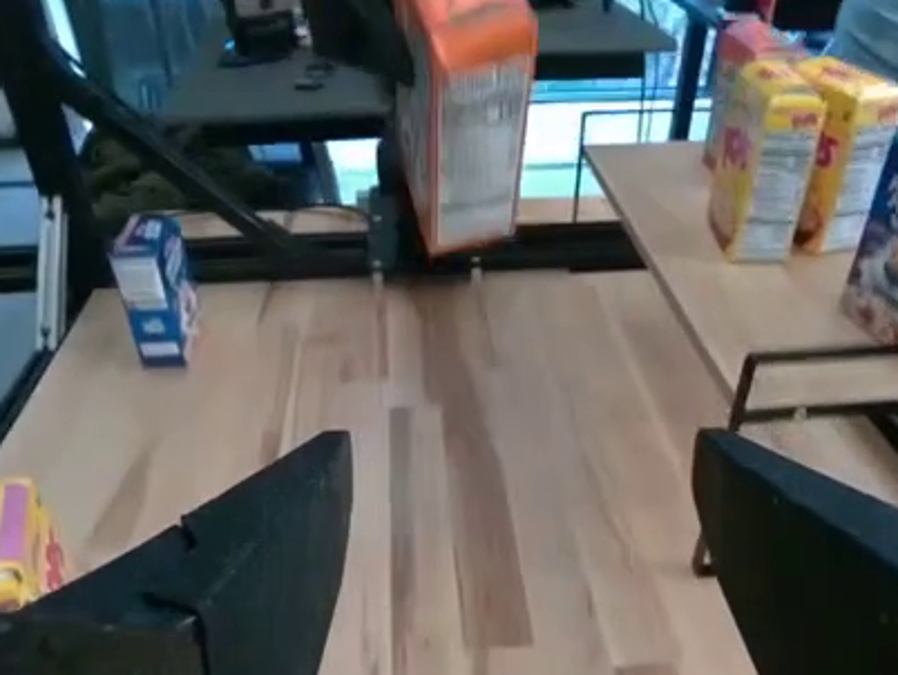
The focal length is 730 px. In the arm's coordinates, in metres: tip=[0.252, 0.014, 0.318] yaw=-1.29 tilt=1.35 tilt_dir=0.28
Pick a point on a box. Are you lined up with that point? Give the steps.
Box: pixel (461, 86)
Going straight down, the gripper lands: below the picture
Gap right in the picture ≈ -0.012 m
Gap up in the picture ≈ 0.211 m
Picture right, in the arm's axes = (cos(yaw), sin(yaw)) = (cos(-1.29), sin(-1.29)) = (0.277, -0.961)
Picture up, in the arm's axes = (-sin(yaw), cos(yaw)) = (0.961, 0.277)
Move = gap right × picture right + gap up × picture up = -0.012 × (0.277, -0.961) + 0.211 × (0.961, 0.277) = (0.199, 0.070) m
Target = tip + move = (0.252, 0.014) + (0.199, 0.070) = (0.451, 0.084) m
Distance to move = √(0.199² + 0.070²) = 0.211 m
Lined up (within 0.02 m)? 0.211 ≥ 0.02, so no
